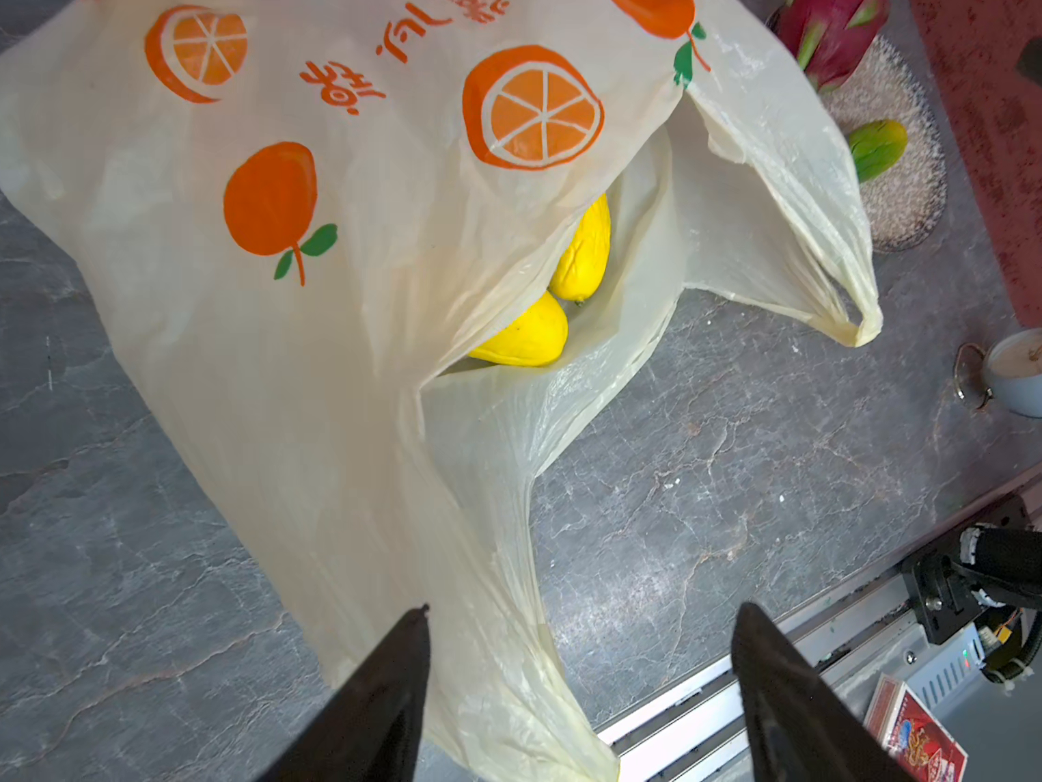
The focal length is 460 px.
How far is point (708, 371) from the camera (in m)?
0.373
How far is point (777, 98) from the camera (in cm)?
26.2
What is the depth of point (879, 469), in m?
0.428
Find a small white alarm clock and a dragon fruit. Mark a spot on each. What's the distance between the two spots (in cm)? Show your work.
Small white alarm clock: pixel (1040, 370), depth ≈ 44.2 cm
Dragon fruit: pixel (830, 20), depth ≈ 39.5 cm
Offset across the image ≈ 36.3 cm
Depth offset = 44.2 - 39.5 = 4.7 cm
Straight-line distance = √(offset across the image² + depth offset²) = √(36.3² + 4.7²) = 36.6 cm
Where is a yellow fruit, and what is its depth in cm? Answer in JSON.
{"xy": [529, 342], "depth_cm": 27.3}
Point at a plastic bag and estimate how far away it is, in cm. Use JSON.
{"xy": [256, 130], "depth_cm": 17.5}
